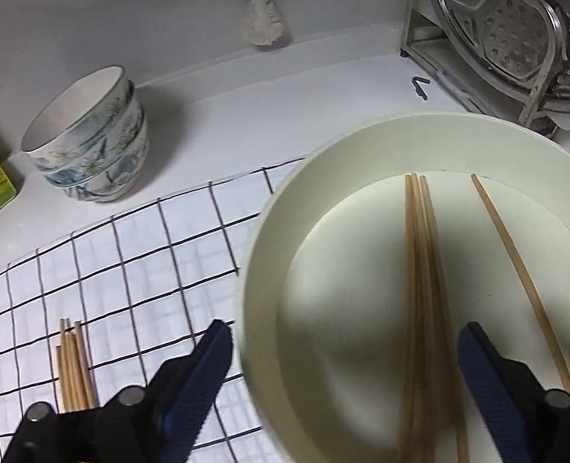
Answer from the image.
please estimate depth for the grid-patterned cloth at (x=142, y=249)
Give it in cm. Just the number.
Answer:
28.2
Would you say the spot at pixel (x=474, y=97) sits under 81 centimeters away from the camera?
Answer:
Yes.
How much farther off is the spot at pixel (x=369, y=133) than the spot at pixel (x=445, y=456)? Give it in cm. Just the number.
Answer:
7.2
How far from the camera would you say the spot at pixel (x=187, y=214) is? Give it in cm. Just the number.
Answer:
28.6
